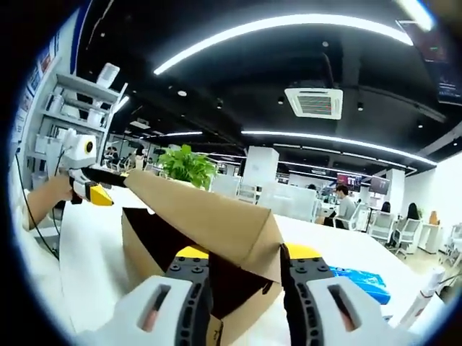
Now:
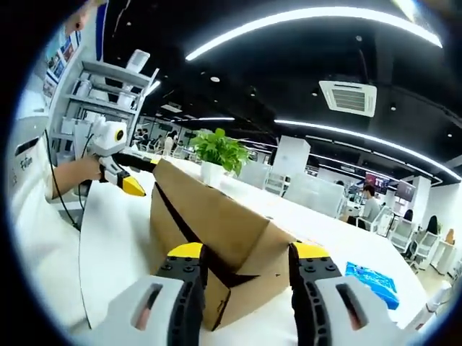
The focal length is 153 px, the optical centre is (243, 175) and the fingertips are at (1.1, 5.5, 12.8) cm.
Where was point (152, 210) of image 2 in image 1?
[124, 239]
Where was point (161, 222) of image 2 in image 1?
[133, 251]
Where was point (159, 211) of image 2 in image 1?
[131, 239]
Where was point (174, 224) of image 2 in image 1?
[144, 252]
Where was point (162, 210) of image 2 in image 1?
[133, 237]
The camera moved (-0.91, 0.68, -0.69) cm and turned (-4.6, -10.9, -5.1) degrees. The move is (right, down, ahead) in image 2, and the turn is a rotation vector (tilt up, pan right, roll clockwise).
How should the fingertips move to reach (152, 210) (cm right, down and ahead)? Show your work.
Same point in image 1: (124, 239)
Lens distortion: too large to triangulate
Estimated depth ~ 27.5 cm
Right of the camera ~ -19.3 cm
Down from the camera ~ 7.5 cm
From the fingertips = (right, down, depth) - fingertips = (-19.3, 7.5, 27.5) - (1.1, 5.5, 12.8) = (-20.4, 2.0, 14.7) cm
Between the fingers? no
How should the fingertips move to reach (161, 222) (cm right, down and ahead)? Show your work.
Same point in image 1: (133, 251)
Lens distortion: too large to triangulate
Estimated depth ~ 22.3 cm
Right of the camera ~ -14.0 cm
Down from the camera ~ 8.0 cm
From the fingertips = (right, down, depth) - fingertips = (-14.0, 8.0, 22.3) - (1.1, 5.5, 12.8) = (-15.1, 2.5, 9.5) cm
Between the fingers? no
